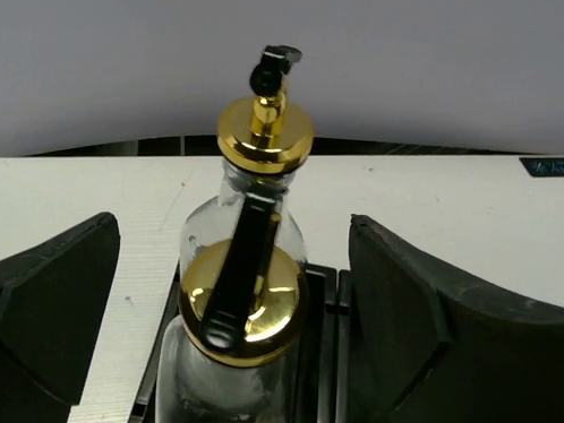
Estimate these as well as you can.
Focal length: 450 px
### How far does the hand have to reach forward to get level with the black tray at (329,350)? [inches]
0.6

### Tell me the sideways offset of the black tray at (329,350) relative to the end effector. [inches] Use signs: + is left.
-2.4

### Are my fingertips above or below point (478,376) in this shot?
above

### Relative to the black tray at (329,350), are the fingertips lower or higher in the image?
higher

